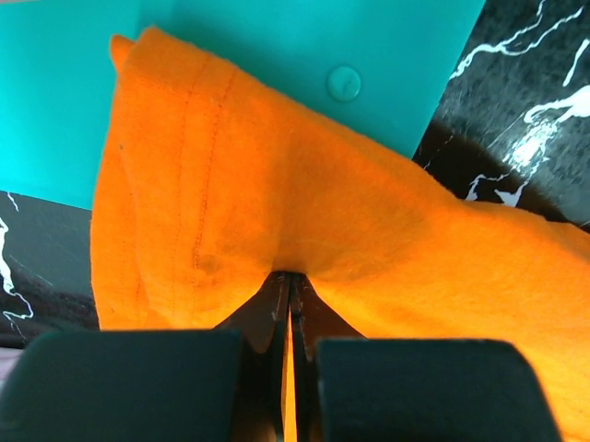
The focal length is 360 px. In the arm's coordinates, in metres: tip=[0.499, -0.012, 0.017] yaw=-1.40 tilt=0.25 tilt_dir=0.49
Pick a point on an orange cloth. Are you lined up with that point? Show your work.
Orange cloth: at (230, 184)
Going straight down, the gripper lands at: (292, 268)
Error right in the picture ~ -0.017 m
Error up in the picture ~ 0.049 m
Picture right, in the arm's axes = (cos(yaw), sin(yaw)) = (cos(-1.40), sin(-1.40)) = (0.170, -0.985)
Picture up, in the arm's axes = (-sin(yaw), cos(yaw)) = (0.985, 0.170)
Move = error right * picture right + error up * picture up = -0.017 * (0.170, -0.985) + 0.049 * (0.985, 0.170) = (0.045, 0.025) m
New position = tip + move = (0.499, -0.012) + (0.045, 0.025) = (0.544, 0.013) m
Length of the move = sqrt(0.045**2 + 0.025**2) = 0.051 m
Lined up (within 0.02 m)? 0.051 >= 0.02, so no
